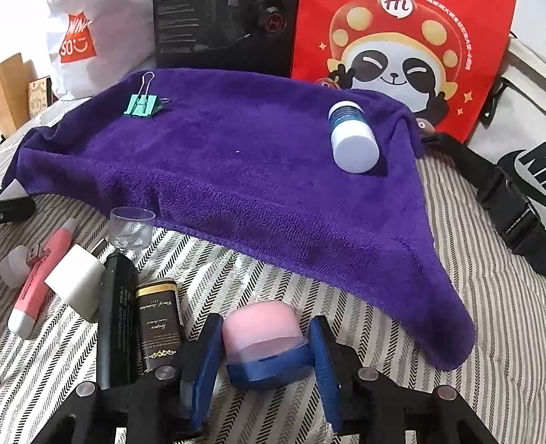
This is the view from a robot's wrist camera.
estimated 3D distance, pixel (236, 96) to the pink-and-blue jar at (264, 346) - 269 mm
sensor-to-pink-and-blue jar at (264, 346) distance - 98 mm
nearer item, pixel (109, 227) vs pixel (308, 311) - pixel (308, 311)
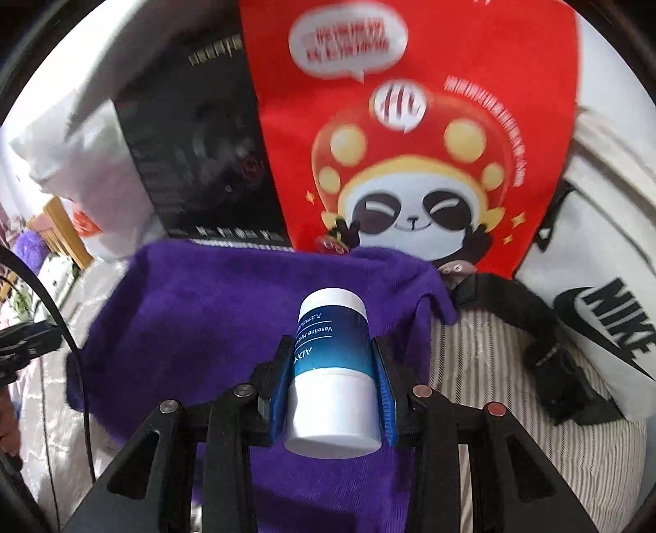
estimated 3D distance, pixel (149, 383) to the black strap at (545, 349) - 339 mm
sensor-to-pixel (527, 308) distance - 173 mm
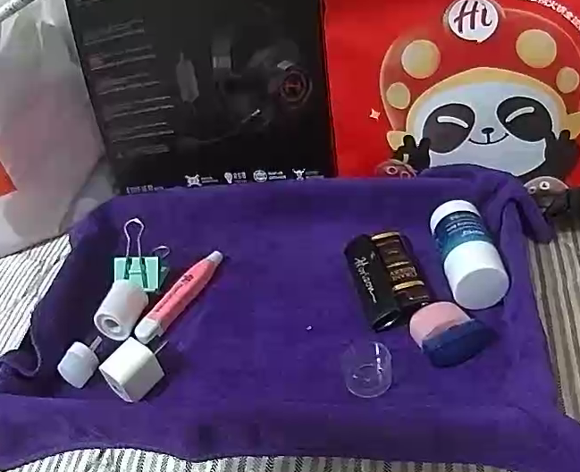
estimated 3D distance, the white-and-blue bottle at (468, 254) to the black tube at (383, 281) - 56 mm
sensor-to-pixel (441, 285) distance - 348 mm
